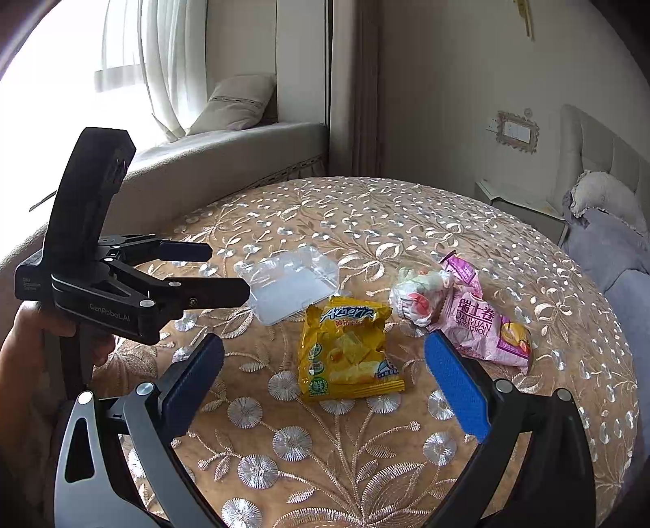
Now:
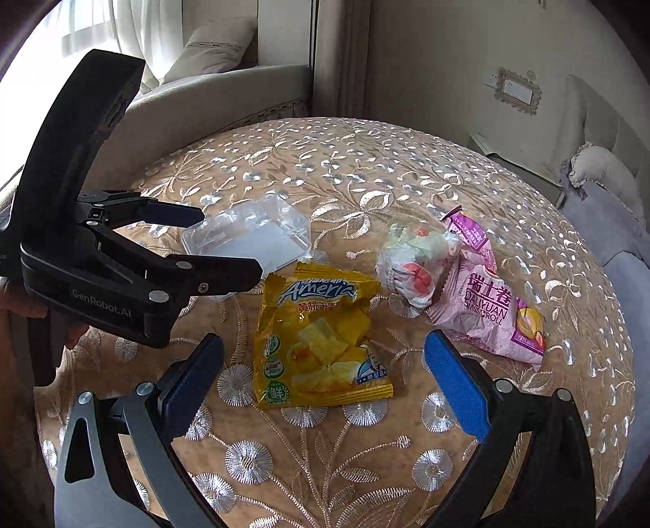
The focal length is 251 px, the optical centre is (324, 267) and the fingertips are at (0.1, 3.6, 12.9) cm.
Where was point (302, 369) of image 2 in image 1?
[337, 367]
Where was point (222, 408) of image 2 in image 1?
[271, 403]
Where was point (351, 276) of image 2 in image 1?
[371, 304]
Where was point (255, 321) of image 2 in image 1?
[298, 340]
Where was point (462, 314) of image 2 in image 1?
[454, 328]
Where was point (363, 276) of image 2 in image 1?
[379, 304]
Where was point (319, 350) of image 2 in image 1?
[350, 352]
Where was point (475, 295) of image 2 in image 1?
[464, 315]
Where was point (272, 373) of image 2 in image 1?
[316, 371]
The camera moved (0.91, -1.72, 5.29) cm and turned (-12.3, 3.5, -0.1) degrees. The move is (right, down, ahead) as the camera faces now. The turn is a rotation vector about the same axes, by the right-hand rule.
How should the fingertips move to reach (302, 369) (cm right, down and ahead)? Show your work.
Same point in image 1: (337, 367)
Lens distortion: small
Without the rotation = (337, 367) rotated by (12.3, -3.5, 0.1) degrees = (321, 309)
Parallax in y = 309 - 369 = -60 px
Pixels from centre = 309 - 267 = 42 px
Depth = (focal length * move down - pixels from centre * move ahead) / parallax = (251 * (-1.72) - 42 * 5.29) / (-60) = (-431.72 - 222.18) / (-60) = -653.9 / (-60) = 10.9 cm
Right of the camera: about -1.0 cm
Down from the camera: about 4.7 cm
From the fingertips = (right, down, depth) - fingertips = (-1.0, 4.7, 10.9) - (0.1, 3.6, 12.9) = (-1.1, 1.1, -2.0) cm
Between the fingers? yes
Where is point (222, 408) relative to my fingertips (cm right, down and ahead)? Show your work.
Same point in image 1: (271, 403)
Lens distortion: too large to triangulate
Depth by eye: about 11.0 cm
Right of the camera: about -5.5 cm
Down from the camera: about 7.6 cm
From the fingertips = (right, down, depth) - fingertips = (-5.5, 7.6, 11.0) - (0.1, 3.6, 12.9) = (-5.6, 4.0, -1.9) cm
Between the fingers? no
